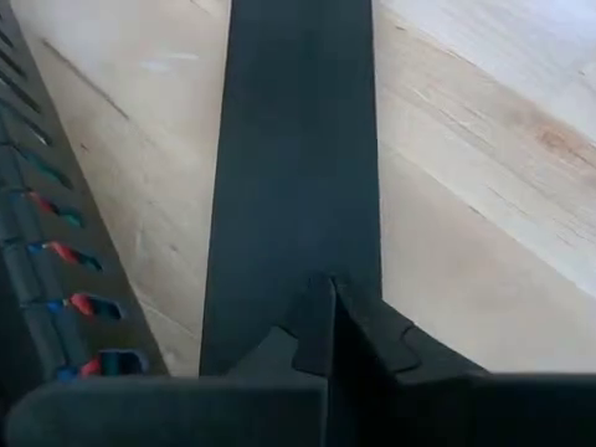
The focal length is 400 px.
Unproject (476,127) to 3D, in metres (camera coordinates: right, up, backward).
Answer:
(0.057, 0.031, -0.129)

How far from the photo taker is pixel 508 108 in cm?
13.1

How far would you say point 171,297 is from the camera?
0.400 feet

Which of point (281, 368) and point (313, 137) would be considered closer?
point (281, 368)

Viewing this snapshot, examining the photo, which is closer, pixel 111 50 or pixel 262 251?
pixel 262 251

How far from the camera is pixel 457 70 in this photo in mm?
136

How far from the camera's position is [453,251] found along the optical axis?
0.119 metres

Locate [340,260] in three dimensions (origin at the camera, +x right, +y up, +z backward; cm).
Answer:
(1.2, -1.1, -11.7)

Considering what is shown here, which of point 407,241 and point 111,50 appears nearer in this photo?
point 407,241

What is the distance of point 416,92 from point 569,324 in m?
0.083

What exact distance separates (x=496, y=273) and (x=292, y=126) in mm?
76

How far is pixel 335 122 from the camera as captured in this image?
13.1 centimetres

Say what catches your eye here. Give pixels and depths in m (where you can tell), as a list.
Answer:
- slotted channel (1, 224)
- flat strip (298, 163): 0.126 m

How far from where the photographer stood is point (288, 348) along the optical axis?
66 mm

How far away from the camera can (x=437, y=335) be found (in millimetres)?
113

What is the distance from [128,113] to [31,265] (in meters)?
0.080

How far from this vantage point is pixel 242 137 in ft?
0.427

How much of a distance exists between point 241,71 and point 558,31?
0.357 ft
